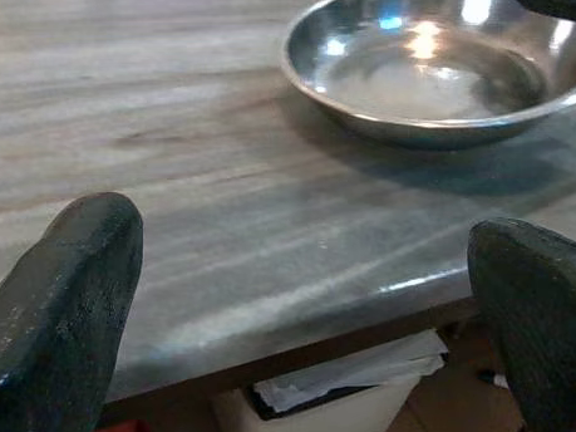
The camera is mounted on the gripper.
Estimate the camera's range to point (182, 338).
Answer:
That's 14.8 centimetres.
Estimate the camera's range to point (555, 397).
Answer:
That's 7.4 centimetres.
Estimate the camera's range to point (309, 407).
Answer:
That's 69.1 centimetres.
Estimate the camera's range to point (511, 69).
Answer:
That's 29.2 centimetres.
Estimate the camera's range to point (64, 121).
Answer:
That's 23.4 centimetres.
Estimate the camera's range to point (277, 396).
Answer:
That's 66.4 centimetres.
